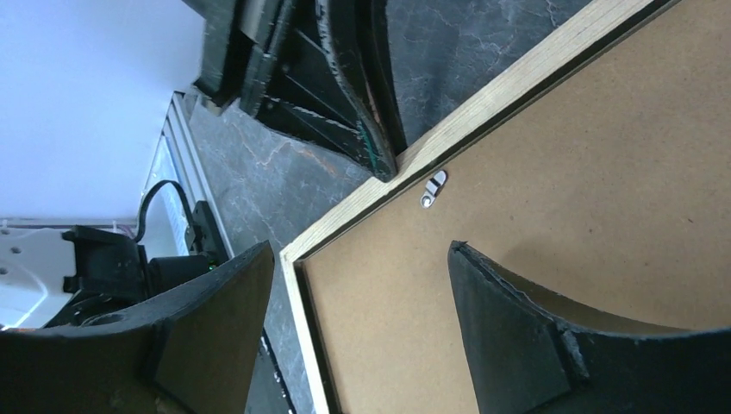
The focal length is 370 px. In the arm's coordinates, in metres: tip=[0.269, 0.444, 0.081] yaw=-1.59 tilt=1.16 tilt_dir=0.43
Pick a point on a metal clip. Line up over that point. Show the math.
Metal clip: at (437, 180)
Going straight down, the gripper lands at: (444, 248)
Offset right in the picture ≈ -0.003 m
Offset up in the picture ≈ 0.036 m
Picture right, in the arm's axes = (cos(yaw), sin(yaw)) = (cos(-1.59), sin(-1.59)) = (-0.019, -1.000)
Picture up, in the arm's axes = (-sin(yaw), cos(yaw)) = (1.000, -0.019)
Move = offset right · picture right + offset up · picture up = -0.003 · (-0.019, -1.000) + 0.036 · (1.000, -0.019) = (0.036, 0.002) m
Target = tip + move = (0.269, 0.444) + (0.036, 0.002) = (0.305, 0.446) m
Length of the move = √(0.036² + 0.002²) = 0.036 m
Lined up before the move (within 0.02 m)? 0.036 ≥ 0.02, so no
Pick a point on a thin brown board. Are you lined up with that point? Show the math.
Thin brown board: at (587, 196)
Going straight down, the gripper lands at: (444, 248)
Offset right in the picture ≈ 0.067 m
Offset up in the picture ≈ 0.022 m
Picture right, in the arm's axes = (cos(yaw), sin(yaw)) = (cos(-1.59), sin(-1.59)) = (-0.019, -1.000)
Picture up, in the arm's axes = (-sin(yaw), cos(yaw)) = (1.000, -0.019)
Move = offset right · picture right + offset up · picture up = 0.067 · (-0.019, -1.000) + 0.022 · (1.000, -0.019) = (0.021, -0.067) m
Target = tip + move = (0.269, 0.444) + (0.021, -0.067) = (0.290, 0.377) m
Length of the move = √(0.021² + (-0.067)²) = 0.070 m
Lined up (within 0.02 m)? 0.070 ≥ 0.02, so no
